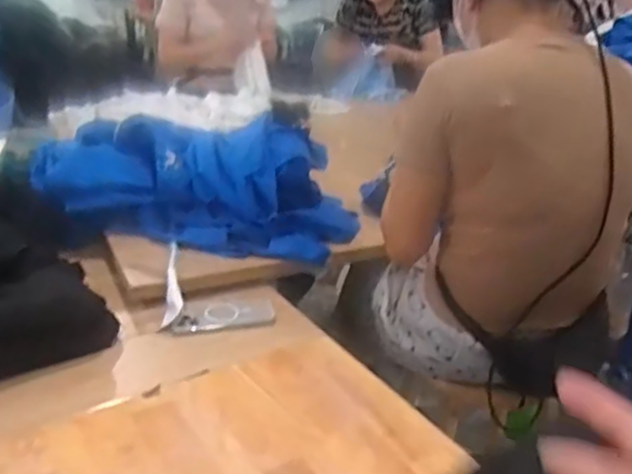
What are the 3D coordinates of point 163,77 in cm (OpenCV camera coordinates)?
(-53.3, -55.9, 231.6)

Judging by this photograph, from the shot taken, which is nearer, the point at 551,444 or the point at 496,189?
the point at 551,444

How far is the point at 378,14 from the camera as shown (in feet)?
8.45

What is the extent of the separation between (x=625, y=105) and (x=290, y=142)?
0.58 metres

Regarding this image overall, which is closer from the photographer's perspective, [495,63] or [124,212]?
[495,63]

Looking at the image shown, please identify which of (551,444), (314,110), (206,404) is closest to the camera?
(551,444)

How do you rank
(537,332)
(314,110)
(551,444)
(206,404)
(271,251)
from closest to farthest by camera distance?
(551,444) → (206,404) → (537,332) → (271,251) → (314,110)

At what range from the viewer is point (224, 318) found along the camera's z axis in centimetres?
104.0

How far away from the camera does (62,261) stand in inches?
43.32

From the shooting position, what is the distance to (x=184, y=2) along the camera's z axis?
2171mm

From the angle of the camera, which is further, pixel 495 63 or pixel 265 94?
pixel 265 94

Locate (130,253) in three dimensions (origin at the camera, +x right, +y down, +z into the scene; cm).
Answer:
(-32.6, 2.9, 116.2)

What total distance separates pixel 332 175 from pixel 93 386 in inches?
40.96

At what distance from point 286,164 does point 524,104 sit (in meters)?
0.47

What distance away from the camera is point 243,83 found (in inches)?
86.39

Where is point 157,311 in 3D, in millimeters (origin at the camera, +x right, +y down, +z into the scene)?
(-254, 119, 1057)

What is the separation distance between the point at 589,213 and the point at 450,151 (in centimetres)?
22.0

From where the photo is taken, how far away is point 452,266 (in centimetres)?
103.1

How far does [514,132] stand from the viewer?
900mm

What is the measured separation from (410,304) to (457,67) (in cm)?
42.2

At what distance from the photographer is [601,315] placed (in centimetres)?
108.7

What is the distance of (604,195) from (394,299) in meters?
0.40

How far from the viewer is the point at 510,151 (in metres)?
0.92
